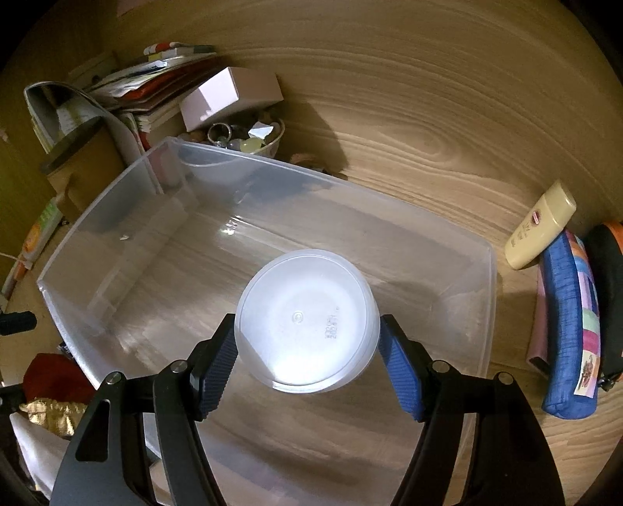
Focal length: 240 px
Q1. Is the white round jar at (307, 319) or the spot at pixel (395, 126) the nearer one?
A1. white round jar at (307, 319)

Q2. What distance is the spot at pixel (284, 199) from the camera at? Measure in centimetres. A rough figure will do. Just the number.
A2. 17

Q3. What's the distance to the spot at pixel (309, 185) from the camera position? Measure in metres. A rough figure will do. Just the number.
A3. 0.15

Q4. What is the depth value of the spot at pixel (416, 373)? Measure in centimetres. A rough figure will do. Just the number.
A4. 7

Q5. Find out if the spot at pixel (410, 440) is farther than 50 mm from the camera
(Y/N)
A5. Y

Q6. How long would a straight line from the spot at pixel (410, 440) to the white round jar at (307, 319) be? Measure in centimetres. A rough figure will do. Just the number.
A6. 12

